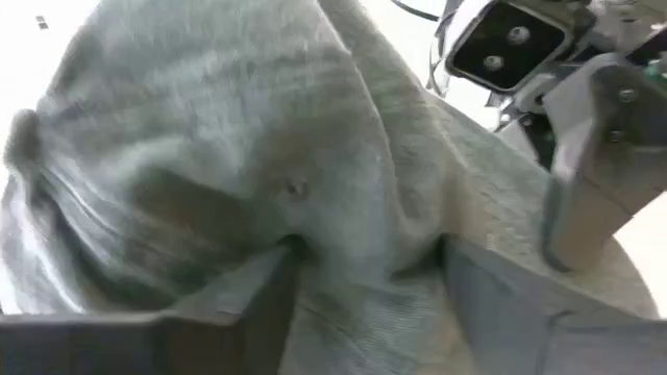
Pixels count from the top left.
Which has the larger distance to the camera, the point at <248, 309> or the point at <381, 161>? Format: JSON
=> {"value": "point at <381, 161>"}
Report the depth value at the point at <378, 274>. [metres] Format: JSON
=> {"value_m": 0.103}
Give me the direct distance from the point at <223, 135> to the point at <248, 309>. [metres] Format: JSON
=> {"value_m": 0.050}
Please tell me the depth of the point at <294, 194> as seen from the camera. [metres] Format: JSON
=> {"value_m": 0.100}
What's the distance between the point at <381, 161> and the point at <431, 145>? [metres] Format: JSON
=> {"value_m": 0.021}
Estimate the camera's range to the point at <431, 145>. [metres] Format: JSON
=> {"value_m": 0.109}
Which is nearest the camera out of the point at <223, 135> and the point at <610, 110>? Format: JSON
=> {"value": "point at <223, 135>"}
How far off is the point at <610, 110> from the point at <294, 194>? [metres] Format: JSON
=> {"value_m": 0.118}
